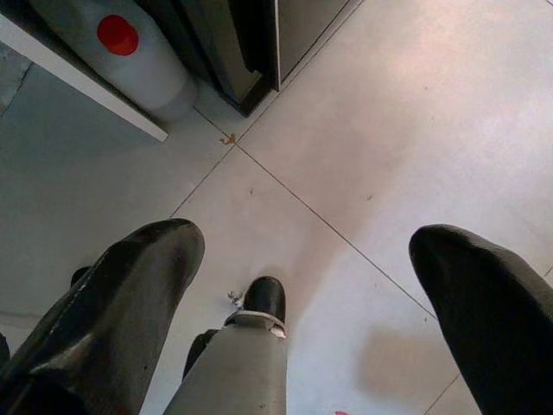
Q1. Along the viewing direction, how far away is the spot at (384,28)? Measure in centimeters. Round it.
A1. 63 centimeters

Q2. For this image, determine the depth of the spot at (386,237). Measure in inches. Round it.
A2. 24 inches

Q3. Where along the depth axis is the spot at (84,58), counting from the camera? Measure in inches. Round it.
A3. 16 inches

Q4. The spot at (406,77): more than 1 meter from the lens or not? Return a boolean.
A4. false

